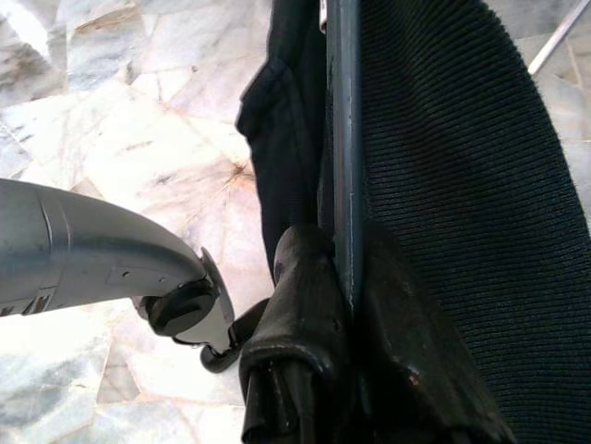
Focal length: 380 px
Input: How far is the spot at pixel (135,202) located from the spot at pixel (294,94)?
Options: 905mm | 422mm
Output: 905mm
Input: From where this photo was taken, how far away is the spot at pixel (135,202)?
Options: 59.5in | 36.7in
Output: 36.7in
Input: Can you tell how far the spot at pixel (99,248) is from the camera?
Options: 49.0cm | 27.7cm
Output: 27.7cm
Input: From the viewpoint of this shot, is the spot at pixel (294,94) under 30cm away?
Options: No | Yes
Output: Yes
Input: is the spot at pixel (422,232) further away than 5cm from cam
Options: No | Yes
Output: Yes
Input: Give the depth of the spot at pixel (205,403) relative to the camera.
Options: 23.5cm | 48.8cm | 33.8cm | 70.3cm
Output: 70.3cm
